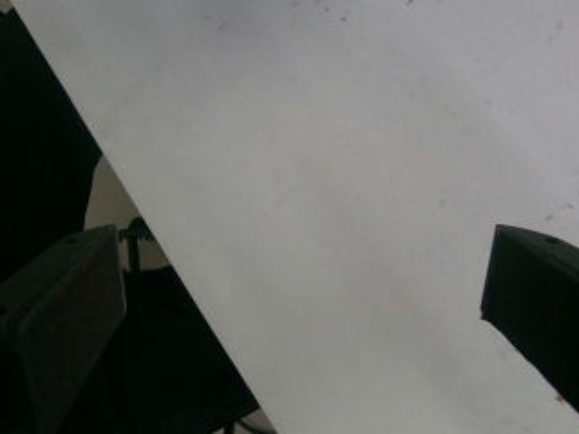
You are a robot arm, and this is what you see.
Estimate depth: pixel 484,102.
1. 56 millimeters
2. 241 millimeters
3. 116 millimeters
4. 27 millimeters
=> 2
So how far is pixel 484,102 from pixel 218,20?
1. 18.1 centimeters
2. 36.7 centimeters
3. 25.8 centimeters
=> 1
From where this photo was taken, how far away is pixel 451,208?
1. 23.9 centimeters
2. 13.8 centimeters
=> 1
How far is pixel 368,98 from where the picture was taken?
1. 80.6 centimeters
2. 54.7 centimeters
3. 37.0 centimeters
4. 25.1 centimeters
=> 4
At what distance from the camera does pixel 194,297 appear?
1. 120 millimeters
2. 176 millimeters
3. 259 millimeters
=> 3
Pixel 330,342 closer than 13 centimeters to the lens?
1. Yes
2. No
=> 2
